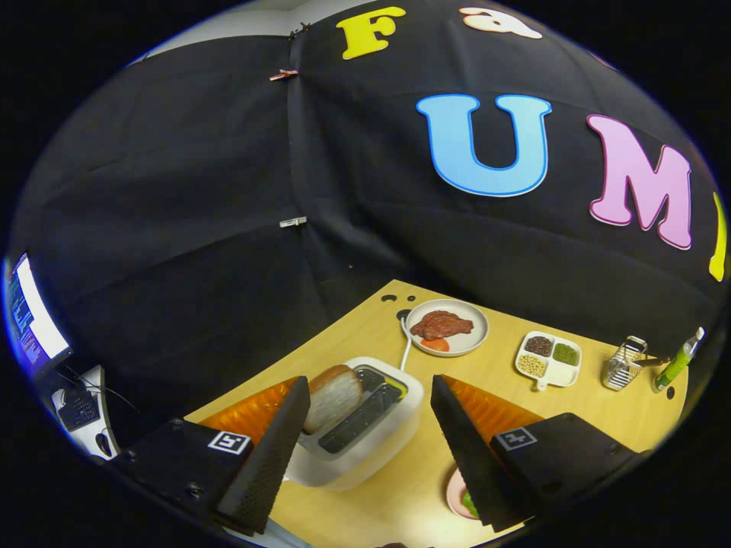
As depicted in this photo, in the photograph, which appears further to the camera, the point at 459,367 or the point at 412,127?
the point at 412,127

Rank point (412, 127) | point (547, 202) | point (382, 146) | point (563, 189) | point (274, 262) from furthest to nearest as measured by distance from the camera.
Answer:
point (274, 262) > point (382, 146) > point (412, 127) > point (547, 202) > point (563, 189)

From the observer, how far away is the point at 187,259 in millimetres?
596

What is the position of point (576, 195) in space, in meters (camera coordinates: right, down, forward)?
(0.479, -0.217, 0.391)

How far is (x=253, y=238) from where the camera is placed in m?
0.75

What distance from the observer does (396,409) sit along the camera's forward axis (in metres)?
0.24

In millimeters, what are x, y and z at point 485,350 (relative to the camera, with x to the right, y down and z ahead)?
(281, 204, 512)

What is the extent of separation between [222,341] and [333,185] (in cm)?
71.9

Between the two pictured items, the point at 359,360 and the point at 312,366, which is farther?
the point at 312,366

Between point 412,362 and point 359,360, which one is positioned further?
point 412,362

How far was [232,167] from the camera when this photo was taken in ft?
2.05

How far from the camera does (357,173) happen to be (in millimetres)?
758

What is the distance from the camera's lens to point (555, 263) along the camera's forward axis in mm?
504

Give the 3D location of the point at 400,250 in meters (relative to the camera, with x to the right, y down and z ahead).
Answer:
(0.117, -0.092, 0.818)

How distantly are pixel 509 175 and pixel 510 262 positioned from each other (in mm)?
264

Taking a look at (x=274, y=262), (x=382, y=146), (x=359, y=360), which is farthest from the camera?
(x=274, y=262)

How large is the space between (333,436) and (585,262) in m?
0.67

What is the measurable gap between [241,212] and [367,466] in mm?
791

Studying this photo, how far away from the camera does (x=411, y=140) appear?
0.59m

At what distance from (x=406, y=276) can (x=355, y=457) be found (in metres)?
0.72

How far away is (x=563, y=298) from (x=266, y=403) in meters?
0.72

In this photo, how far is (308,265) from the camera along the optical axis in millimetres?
933

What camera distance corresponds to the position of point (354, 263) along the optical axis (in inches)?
37.79
